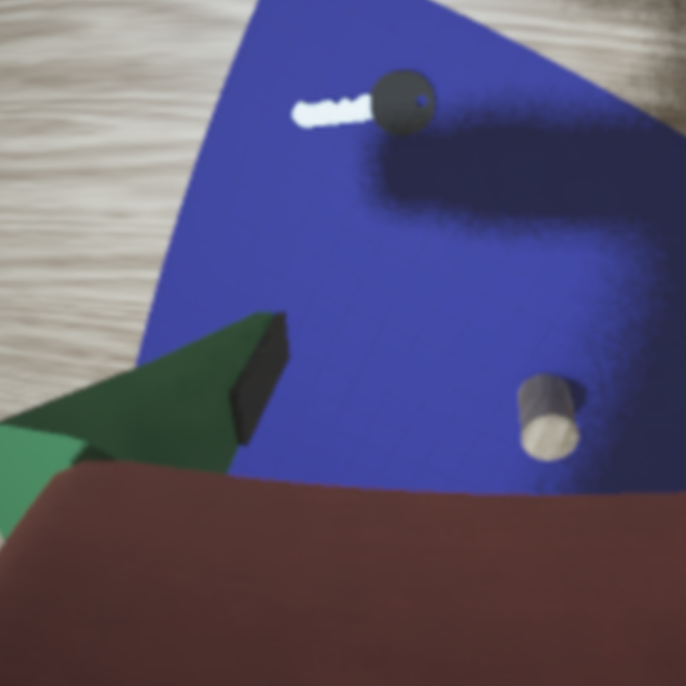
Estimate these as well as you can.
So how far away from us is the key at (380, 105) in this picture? Roughly 223 mm
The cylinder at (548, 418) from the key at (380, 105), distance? Roughly 128 mm
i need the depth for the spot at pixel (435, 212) Roughly 242 mm
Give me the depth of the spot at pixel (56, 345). Roughly 307 mm
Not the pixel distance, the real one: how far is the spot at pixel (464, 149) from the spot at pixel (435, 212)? Roughly 26 mm
